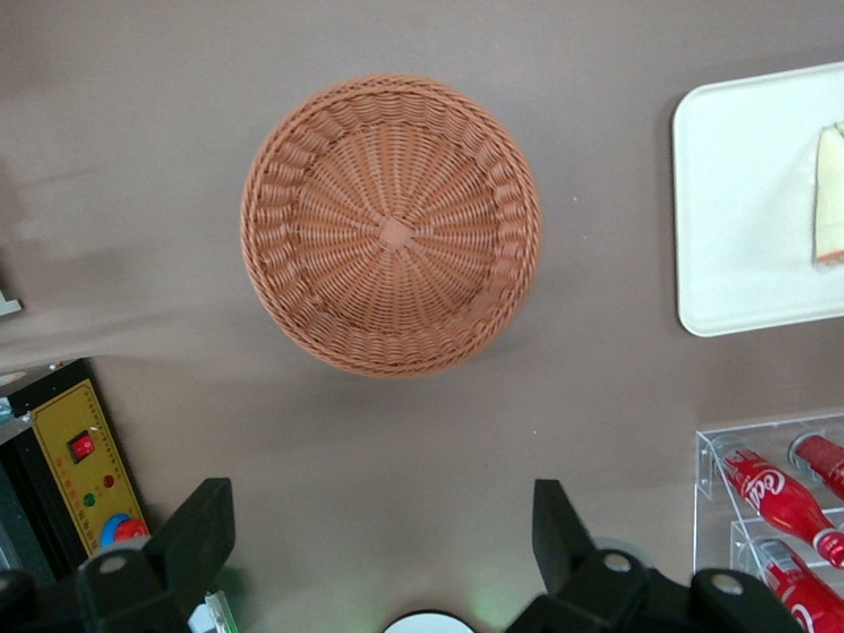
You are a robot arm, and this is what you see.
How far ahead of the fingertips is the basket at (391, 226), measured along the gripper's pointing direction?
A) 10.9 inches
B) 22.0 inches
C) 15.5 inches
C)

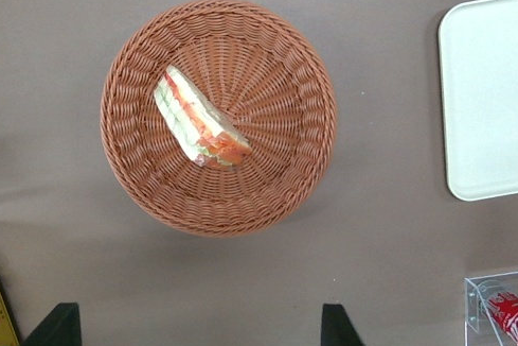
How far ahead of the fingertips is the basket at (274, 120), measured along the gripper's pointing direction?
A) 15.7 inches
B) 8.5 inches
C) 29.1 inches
A)

